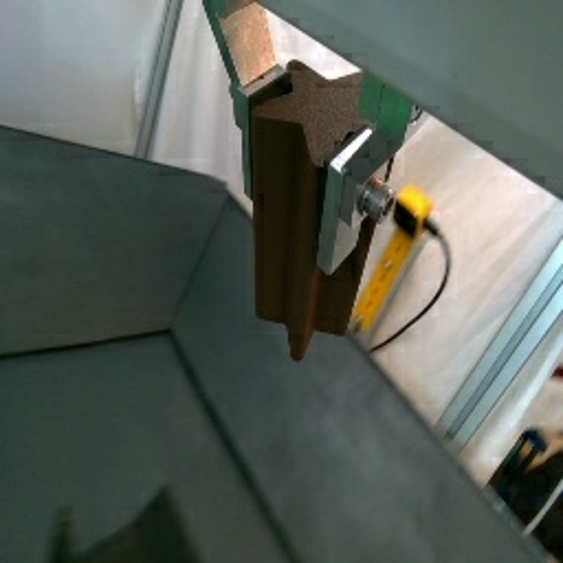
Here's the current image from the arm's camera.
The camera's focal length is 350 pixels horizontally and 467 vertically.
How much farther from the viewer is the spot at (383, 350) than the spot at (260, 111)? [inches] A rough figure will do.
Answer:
17
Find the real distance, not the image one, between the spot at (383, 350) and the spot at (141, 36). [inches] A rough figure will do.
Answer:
35
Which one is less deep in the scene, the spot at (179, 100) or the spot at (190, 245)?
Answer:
spot at (190, 245)
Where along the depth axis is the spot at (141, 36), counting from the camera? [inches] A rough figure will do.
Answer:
37
